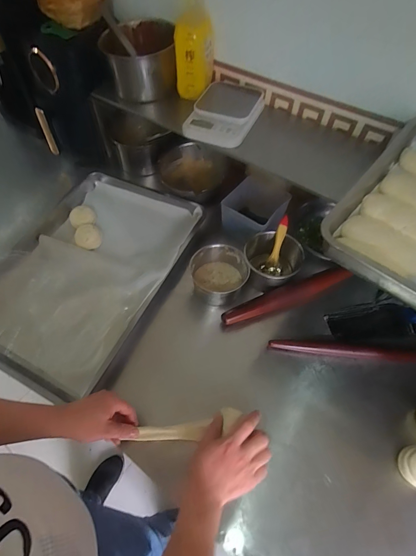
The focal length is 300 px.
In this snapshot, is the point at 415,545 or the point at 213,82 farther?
the point at 213,82

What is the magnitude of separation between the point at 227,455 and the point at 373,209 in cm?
48.1

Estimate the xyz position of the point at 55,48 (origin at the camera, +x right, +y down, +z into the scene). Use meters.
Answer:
(-0.383, -0.563, 0.765)

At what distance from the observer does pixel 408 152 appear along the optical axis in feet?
2.143

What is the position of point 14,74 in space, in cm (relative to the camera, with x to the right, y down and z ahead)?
(-57.7, -59.6, 89.1)

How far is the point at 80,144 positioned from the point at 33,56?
0.844 ft

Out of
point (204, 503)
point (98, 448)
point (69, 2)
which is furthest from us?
point (98, 448)

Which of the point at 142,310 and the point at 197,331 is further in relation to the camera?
the point at 197,331

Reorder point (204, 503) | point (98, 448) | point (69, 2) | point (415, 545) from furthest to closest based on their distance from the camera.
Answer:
point (98, 448) → point (69, 2) → point (415, 545) → point (204, 503)

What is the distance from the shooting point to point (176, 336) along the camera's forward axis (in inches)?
30.12

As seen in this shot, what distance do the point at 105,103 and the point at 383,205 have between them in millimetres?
724

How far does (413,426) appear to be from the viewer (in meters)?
0.595

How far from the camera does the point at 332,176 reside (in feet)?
2.557

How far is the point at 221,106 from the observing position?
0.793 m

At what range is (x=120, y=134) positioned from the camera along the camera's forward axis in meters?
1.026

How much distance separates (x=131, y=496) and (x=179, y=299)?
40.87 inches

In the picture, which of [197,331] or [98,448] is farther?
[98,448]

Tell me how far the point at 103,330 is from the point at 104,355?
0.054 meters

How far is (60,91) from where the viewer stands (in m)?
0.863

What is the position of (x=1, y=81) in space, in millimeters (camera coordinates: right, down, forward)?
(-681, -634, 979)

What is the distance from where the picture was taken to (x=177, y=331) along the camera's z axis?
76.3 centimetres

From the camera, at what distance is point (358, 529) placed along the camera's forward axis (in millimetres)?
507

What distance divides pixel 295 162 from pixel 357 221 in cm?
31.8
